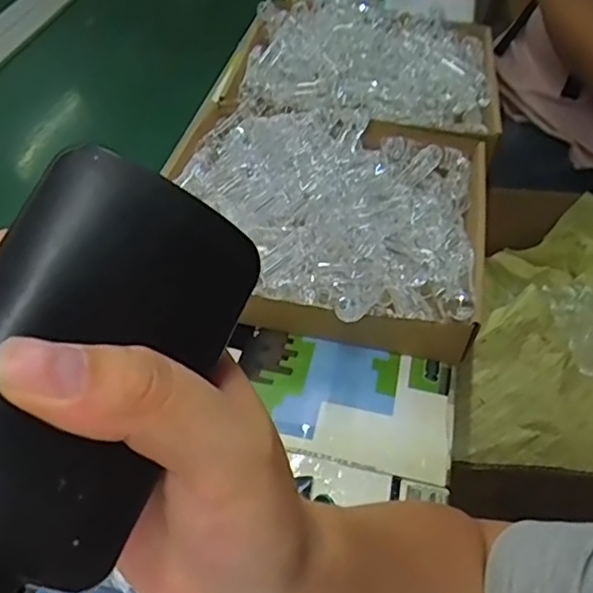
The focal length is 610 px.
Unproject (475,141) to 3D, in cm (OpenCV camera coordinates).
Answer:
(19.7, -17.0, 67.5)

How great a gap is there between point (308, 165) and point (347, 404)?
0.754ft

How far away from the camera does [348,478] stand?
0.462m

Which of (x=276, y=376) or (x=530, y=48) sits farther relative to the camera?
(x=530, y=48)

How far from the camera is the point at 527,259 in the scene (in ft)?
2.980

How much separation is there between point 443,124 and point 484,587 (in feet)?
1.842

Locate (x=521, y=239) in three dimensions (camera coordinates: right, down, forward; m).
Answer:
(0.326, -0.082, 0.890)

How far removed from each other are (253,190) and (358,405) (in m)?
0.217

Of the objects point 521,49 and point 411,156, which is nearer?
point 411,156

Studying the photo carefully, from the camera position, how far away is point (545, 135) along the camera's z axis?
3.193ft

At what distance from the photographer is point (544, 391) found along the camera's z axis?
656mm

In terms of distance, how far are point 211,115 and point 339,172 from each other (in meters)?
0.204

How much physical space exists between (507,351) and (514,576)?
0.398m

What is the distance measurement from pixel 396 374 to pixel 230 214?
200 millimetres

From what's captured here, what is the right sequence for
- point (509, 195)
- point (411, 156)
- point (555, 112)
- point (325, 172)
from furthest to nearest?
1. point (555, 112)
2. point (509, 195)
3. point (411, 156)
4. point (325, 172)

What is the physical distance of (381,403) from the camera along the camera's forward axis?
0.498 meters

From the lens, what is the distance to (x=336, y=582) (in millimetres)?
195

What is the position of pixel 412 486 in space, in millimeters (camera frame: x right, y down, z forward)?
(86, 140, 454)

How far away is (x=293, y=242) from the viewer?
519mm

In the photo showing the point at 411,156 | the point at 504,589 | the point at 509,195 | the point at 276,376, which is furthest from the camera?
the point at 509,195

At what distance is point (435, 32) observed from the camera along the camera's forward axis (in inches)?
33.13

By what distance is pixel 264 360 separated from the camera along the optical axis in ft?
1.740

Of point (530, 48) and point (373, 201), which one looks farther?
point (530, 48)
